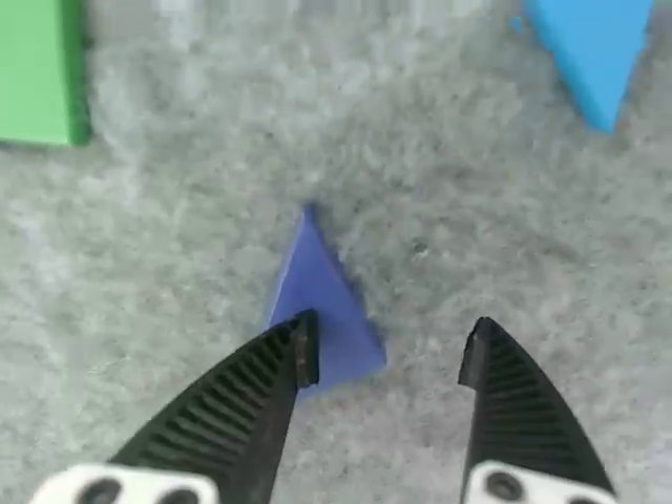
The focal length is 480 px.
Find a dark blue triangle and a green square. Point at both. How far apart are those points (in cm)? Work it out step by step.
Dark blue triangle: pixel (320, 299), depth ≈ 12.6 cm
Green square: pixel (41, 70), depth ≈ 9.8 cm
Offset across the image ≈ 7.5 cm
Depth offset = 12.6 - 9.8 = 2.8 cm
Straight-line distance = sqrt(offset across the image^2 + depth offset^2) = sqrt(7.5^2 + 2.8^2) = 8.0 cm
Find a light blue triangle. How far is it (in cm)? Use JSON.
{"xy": [595, 43], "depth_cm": 9.5}
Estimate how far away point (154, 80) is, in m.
0.11
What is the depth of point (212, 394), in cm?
9.5
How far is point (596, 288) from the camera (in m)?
0.13
